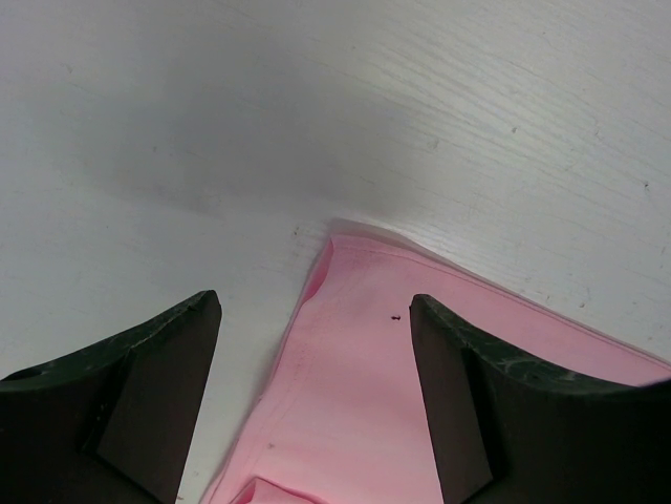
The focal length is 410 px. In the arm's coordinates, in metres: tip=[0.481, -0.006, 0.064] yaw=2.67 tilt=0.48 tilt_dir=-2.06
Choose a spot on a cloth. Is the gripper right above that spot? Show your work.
Cloth: at (333, 433)
Where the gripper would land: (315, 255)
Error right in the image: about 0.009 m
Error up in the image: about -0.114 m
Image right, in the arm's axes = (cos(yaw), sin(yaw)) = (cos(2.67), sin(2.67)) = (-0.891, 0.454)
Image up, in the arm's axes = (-sin(yaw), cos(yaw)) = (-0.454, -0.891)
Move = error right * image right + error up * image up = 0.009 * (-0.891, 0.454) + (-0.114) * (-0.454, -0.891) = (0.044, 0.106) m
Target = tip + move = (0.481, -0.006) + (0.044, 0.106) = (0.525, 0.100) m
Length of the move = sqrt(0.044^2 + 0.106^2) = 0.115 m
Lined up (within 0.02 m)? 0.115 >= 0.02, so no
